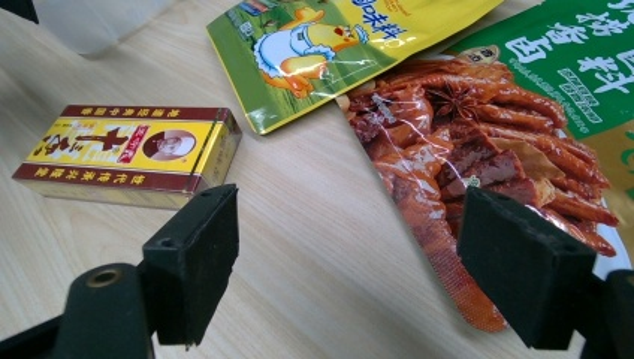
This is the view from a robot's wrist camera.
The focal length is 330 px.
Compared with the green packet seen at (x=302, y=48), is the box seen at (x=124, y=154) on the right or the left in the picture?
left
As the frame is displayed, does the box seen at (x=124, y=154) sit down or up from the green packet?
down
